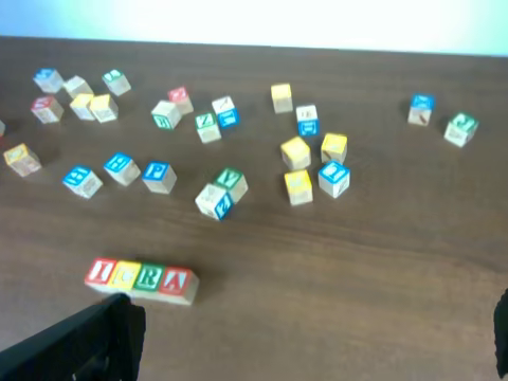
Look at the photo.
the blue-faced cube at pixel (83,181) grip opening (m)	0.042
the block at pixel (122,168)–the blue-faced cube at pixel (83,181) distance (m)	0.054
